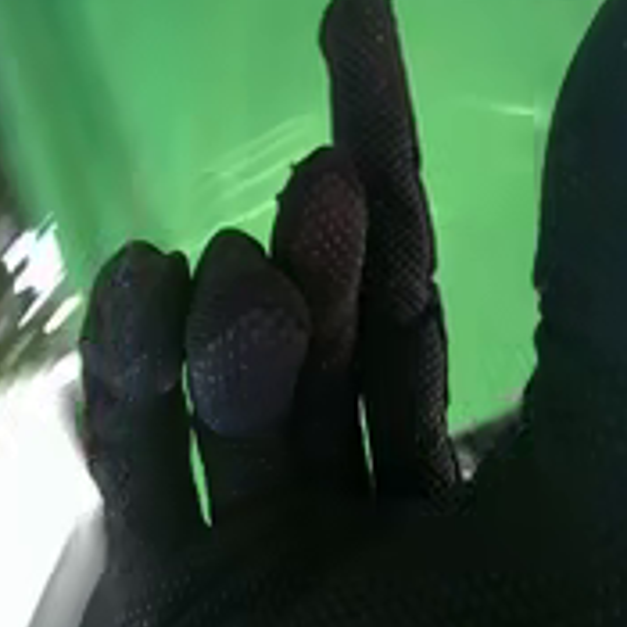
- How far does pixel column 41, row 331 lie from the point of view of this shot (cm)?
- Approx. 274.7 cm.
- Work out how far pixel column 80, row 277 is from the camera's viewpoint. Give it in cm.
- Approx. 120.7 cm.
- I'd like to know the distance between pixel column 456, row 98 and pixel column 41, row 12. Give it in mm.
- Approx. 1173 mm.
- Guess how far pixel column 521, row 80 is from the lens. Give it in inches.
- Approx. 45.1 in.
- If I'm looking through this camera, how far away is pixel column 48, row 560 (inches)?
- Approx. 127.0 in.
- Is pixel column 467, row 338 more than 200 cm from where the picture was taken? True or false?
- False.
